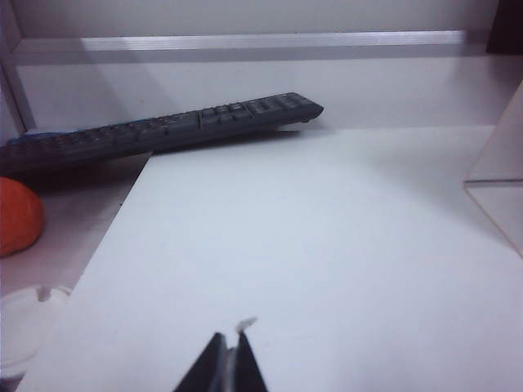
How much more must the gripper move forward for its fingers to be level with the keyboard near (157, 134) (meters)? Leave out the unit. 0.342
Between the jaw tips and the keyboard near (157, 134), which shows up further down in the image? the jaw tips
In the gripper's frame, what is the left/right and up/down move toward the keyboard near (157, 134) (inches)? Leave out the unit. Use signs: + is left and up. +4.8, -2.5
